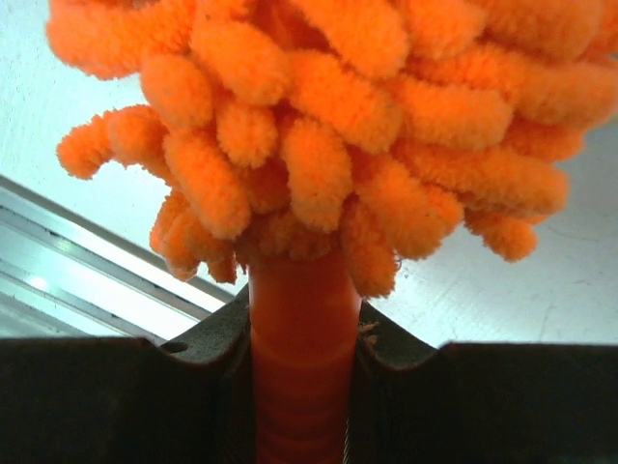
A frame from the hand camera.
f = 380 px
From where the camera sits, does the point at [177, 151] lie nearer than the point at [440, 318]? Yes or no?
yes

What's the as-the-crow-flies distance from the point at [346, 314] to the point at [159, 413]? A rough figure will do. Tell me briefly.
approx 0.05 meters

Please determine how far apart the point at [247, 354] and the point at [440, 318] are. A rough figure will do. Tell me briefly.
It's about 0.14 meters.

